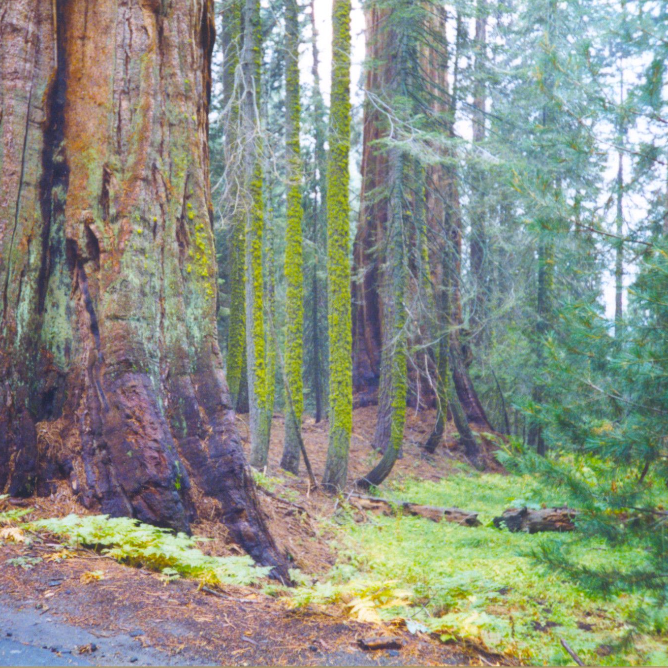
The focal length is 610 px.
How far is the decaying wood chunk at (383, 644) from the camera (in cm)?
273.2
